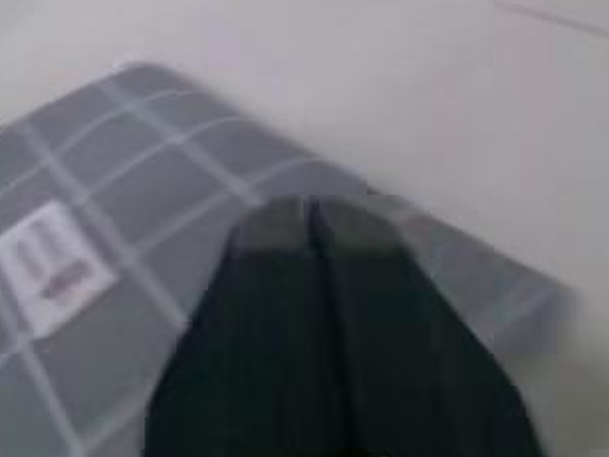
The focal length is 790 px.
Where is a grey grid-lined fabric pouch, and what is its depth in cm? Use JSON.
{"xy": [153, 163], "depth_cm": 25.7}
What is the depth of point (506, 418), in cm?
6.3
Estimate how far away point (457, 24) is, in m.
0.327
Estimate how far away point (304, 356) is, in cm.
6.4
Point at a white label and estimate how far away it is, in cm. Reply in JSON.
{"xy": [56, 273], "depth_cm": 22.4}
